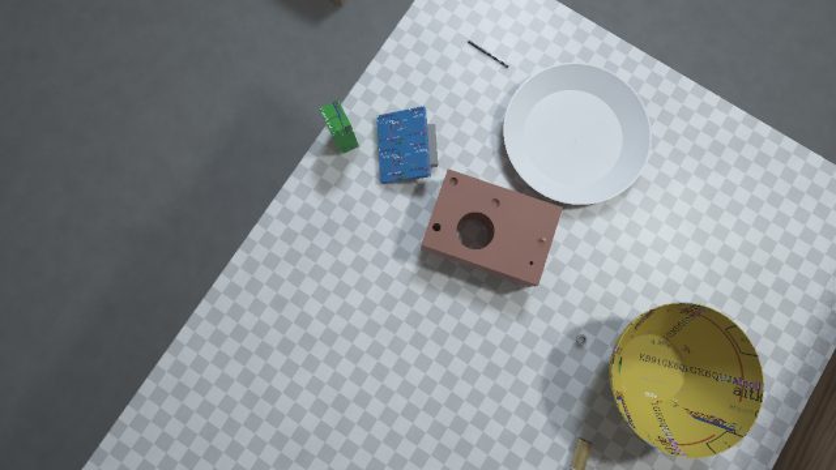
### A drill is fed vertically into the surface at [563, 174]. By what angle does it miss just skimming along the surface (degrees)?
90 degrees.

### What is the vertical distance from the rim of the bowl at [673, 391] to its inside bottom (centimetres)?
9 centimetres.

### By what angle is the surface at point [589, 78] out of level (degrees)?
34 degrees.

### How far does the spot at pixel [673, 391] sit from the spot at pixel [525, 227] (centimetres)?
30 centimetres.

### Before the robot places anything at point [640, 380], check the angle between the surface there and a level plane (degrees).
0 degrees.

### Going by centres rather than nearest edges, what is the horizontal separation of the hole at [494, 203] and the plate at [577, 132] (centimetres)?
17 centimetres.

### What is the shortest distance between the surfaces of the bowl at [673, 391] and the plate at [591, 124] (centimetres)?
16 centimetres.

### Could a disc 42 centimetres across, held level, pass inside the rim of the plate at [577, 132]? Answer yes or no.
No.

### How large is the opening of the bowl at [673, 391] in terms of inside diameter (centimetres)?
18 centimetres.

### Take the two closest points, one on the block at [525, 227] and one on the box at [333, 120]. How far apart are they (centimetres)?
13 centimetres.

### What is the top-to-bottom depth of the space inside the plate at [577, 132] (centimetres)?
2 centimetres.

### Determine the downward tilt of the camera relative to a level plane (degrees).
82 degrees.

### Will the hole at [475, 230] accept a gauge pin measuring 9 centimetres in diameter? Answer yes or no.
No.

